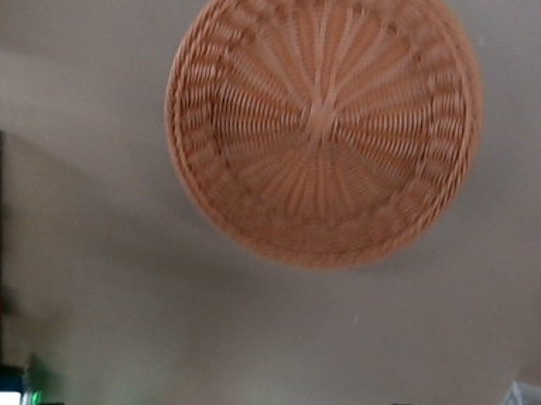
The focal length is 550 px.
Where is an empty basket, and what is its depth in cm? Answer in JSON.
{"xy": [324, 124], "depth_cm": 55.2}
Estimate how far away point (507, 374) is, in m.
0.650
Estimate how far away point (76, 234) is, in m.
0.655
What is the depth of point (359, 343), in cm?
66.1
